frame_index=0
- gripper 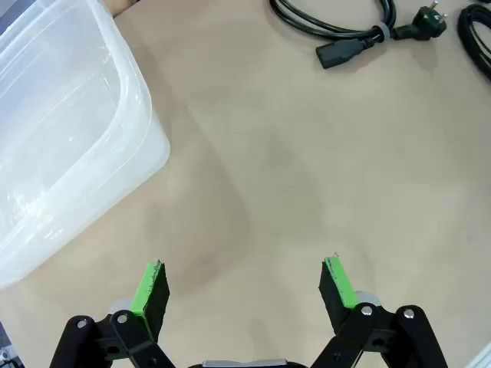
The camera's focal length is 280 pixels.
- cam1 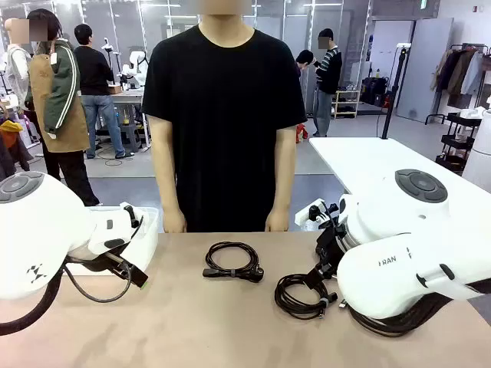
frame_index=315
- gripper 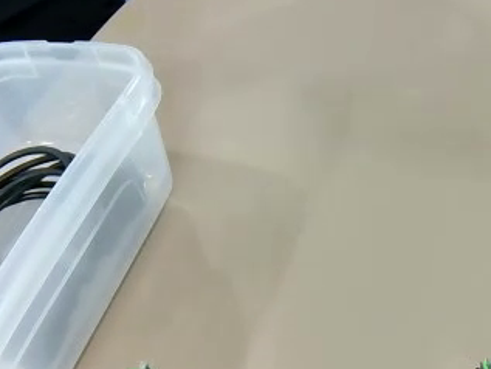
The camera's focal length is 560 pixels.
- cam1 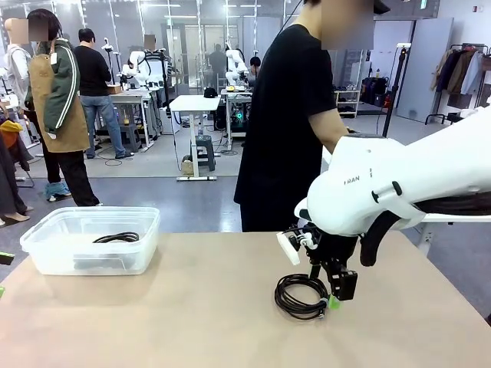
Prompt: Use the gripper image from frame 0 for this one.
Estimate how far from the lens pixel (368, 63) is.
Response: 24.3 cm

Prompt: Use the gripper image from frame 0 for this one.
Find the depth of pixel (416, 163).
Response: 22.6 cm

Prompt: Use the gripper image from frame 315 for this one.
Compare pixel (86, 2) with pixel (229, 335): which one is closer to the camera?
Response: Pixel (229, 335)

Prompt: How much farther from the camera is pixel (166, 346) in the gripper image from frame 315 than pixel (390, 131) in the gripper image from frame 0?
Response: 11.9 cm

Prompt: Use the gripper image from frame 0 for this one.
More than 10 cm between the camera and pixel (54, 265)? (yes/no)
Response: Yes

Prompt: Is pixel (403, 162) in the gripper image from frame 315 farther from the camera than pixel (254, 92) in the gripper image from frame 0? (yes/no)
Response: Yes

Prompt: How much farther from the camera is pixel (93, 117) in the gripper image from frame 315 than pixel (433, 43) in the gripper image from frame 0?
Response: 20.7 cm

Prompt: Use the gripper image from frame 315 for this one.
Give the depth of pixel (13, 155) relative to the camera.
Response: 42.8 cm

